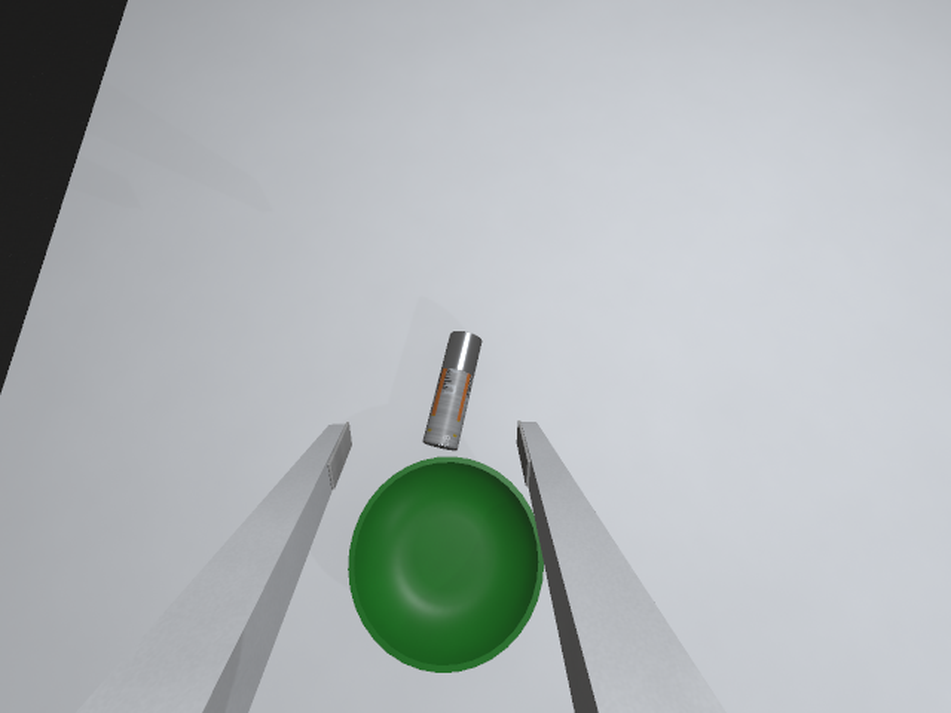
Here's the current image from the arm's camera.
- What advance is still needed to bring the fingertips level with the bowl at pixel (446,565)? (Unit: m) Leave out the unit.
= 0.032
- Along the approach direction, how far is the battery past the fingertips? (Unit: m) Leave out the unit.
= 0.083
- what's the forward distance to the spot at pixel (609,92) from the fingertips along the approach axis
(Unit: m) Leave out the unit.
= 0.275
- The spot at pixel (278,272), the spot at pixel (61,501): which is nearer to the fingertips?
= spot at pixel (278,272)
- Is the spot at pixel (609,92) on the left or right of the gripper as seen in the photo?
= right
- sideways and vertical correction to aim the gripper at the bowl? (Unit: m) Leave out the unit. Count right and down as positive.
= 0.000, 0.108
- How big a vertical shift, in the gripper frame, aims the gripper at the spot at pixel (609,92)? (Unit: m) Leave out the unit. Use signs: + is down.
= -0.151
